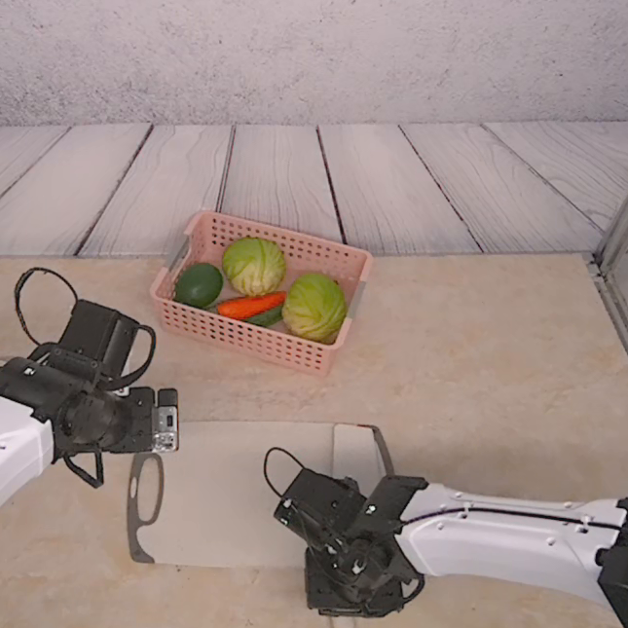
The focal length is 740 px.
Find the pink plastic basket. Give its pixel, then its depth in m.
(209, 235), 1.221 m
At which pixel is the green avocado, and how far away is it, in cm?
(198, 283), 114.4 cm
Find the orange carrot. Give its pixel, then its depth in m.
(239, 310), 1.129 m
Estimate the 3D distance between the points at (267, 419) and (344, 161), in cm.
41.1
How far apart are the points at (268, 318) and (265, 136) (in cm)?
27.3
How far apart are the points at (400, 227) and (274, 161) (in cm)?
25.6
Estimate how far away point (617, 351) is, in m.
1.111
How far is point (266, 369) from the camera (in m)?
1.088
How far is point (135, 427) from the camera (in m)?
0.756
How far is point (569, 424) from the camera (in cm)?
102.9
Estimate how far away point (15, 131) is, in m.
1.087
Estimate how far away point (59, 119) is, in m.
1.074
